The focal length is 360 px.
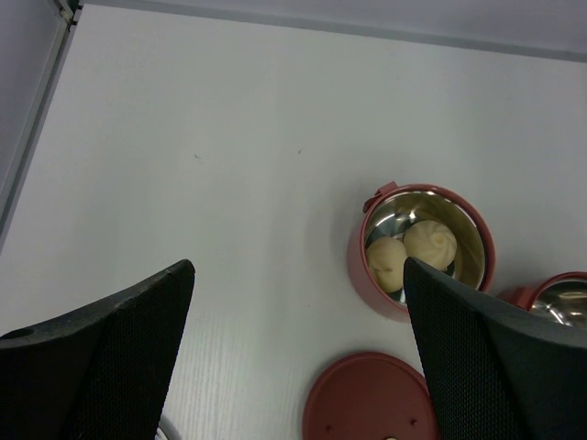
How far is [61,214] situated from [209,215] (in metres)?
0.17

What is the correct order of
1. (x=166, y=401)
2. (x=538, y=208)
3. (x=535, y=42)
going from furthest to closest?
(x=535, y=42) → (x=538, y=208) → (x=166, y=401)

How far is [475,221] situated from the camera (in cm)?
38.5

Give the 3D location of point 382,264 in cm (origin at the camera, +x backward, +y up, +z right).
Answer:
(-36.9, -4.4, 8.5)

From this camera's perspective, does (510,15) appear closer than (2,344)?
No

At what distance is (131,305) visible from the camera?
95 mm

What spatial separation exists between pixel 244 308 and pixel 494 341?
342 millimetres

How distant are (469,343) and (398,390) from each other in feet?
1.07

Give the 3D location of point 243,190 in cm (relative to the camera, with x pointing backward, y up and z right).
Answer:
(-44.0, 3.8, -6.7)

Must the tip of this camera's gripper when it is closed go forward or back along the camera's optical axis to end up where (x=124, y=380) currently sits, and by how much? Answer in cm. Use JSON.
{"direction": "back", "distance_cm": 5.8}

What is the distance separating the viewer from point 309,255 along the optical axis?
1.381 feet

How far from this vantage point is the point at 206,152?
452 mm

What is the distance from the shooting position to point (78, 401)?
73mm

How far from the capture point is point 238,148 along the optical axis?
0.46 m

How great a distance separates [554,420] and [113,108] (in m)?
0.52

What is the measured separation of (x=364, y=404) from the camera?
1.214 ft

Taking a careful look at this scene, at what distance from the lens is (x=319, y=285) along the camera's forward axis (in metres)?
0.41

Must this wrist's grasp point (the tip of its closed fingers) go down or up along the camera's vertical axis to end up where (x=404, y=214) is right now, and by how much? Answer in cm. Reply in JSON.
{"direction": "up", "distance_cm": 2.7}

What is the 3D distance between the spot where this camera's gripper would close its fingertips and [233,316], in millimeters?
268

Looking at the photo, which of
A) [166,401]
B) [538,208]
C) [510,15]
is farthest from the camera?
[510,15]

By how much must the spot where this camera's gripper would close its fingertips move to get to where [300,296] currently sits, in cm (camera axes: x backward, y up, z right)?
(-25.6, -6.6, 0.3)

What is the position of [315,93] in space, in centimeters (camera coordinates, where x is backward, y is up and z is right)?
(-49.2, 17.4, 2.2)

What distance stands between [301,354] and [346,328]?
2.23 inches

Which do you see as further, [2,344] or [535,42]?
[535,42]

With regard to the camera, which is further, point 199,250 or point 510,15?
point 510,15

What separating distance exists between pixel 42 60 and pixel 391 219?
52.9 cm

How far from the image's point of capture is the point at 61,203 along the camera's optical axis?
1.368 feet
